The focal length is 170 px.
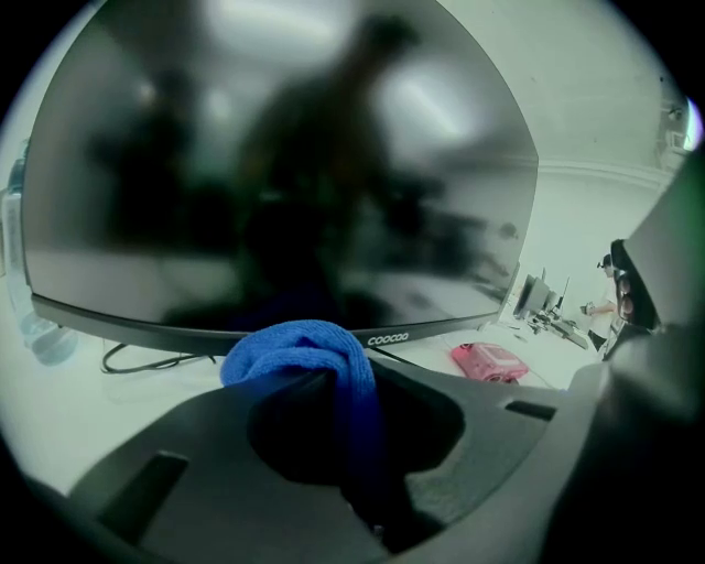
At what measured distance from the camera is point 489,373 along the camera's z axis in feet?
0.70

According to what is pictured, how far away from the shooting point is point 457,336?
390mm

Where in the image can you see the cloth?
(304, 354)
